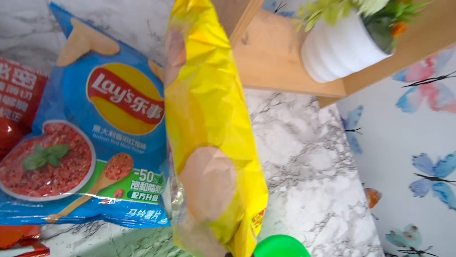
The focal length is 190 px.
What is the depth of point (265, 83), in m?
0.314
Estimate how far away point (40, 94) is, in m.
0.186
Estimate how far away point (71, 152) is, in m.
0.163
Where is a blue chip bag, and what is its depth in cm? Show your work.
Location: (86, 170)
Endpoints: (69, 223), (73, 16)
Span in pixels = √((73 - 69)² + (223 - 16)²) = 207 px
True span ≈ 19.7 cm
Distance from the camera = focal length · true span / span in pixels = 190 · 19.7 / 207 = 18.1 cm
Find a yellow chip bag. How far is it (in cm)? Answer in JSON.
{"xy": [219, 210], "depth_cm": 8.3}
